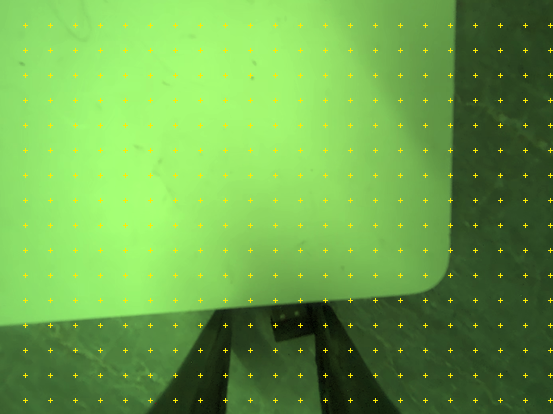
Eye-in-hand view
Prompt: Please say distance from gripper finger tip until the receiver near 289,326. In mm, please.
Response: The gap is 7 millimetres.

